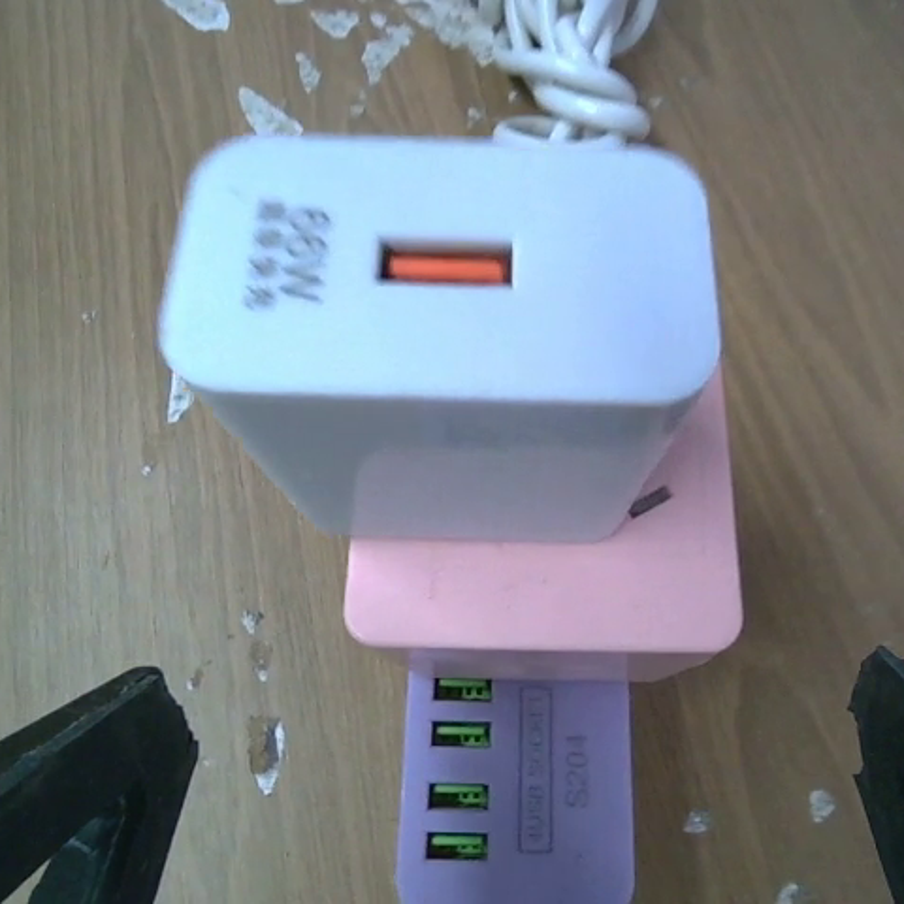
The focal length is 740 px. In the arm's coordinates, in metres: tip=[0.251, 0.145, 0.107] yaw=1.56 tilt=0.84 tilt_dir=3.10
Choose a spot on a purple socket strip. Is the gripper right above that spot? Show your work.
Purple socket strip: pixel (524, 791)
Spot straight below the gripper: (509, 723)
Error right in the picture ≈ 0.003 m
Error up in the picture ≈ -0.013 m
Picture right, in the arm's axes = (cos(yaw), sin(yaw)) = (cos(1.56), sin(1.56)) = (0.011, 1.000)
Picture up, in the arm's axes = (-sin(yaw), cos(yaw)) = (-1.000, 0.011)
Move = error right × picture right + error up × picture up = 0.003 × (0.011, 1.000) + (-0.013) × (-1.000, 0.011) = (0.013, 0.003) m
Target = tip + move = (0.251, 0.145) + (0.013, 0.003) = (0.264, 0.148) m
Distance to move = √(0.013² + 0.003²) = 0.013 m
Lined up (within 0.02 m)? 0.013 < 0.02, so yes
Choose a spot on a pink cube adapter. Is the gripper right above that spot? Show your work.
Pink cube adapter: pixel (545, 592)
Spot straight below the gripper: (509, 723)
Error right in the picture ≈ 0.004 m
Error up in the picture ≈ 0.016 m
Picture right, in the arm's axes = (cos(yaw), sin(yaw)) = (cos(1.56), sin(1.56)) = (0.011, 1.000)
Picture up, in the arm's axes = (-sin(yaw), cos(yaw)) = (-1.000, 0.011)
Move = error right × picture right + error up × picture up = 0.004 × (0.011, 1.000) + 0.016 × (-1.000, 0.011) = (-0.016, 0.004) m
Target = tip + move = (0.251, 0.145) + (-0.016, 0.004) = (0.235, 0.149) m
Distance to move = √((-0.016)² + 0.004²) = 0.016 m
Lined up (within 0.02 m)? 0.016 < 0.02, so yes
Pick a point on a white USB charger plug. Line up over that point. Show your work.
White USB charger plug: pixel (447, 358)
Spot straight below the gripper: (509, 723)
Error right in the picture ≈ -0.008 m
Error up in the picture ≈ 0.027 m
Picture right, in the arm's axes = (cos(yaw), sin(yaw)) = (cos(1.56), sin(1.56)) = (0.011, 1.000)
Picture up, in the arm's axes = (-sin(yaw), cos(yaw)) = (-1.000, 0.011)
Move = error right × picture right + error up × picture up = -0.008 × (0.011, 1.000) + 0.027 × (-1.000, 0.011) = (-0.027, -0.008) m
Target = tip + move = (0.251, 0.145) + (-0.027, -0.008) = (0.224, 0.137) m
Distance to move = √((-0.027)² + (-0.008)²) = 0.028 m
Lined up before the move (within 0.02 m)? 0.028 ≥ 0.02, so no
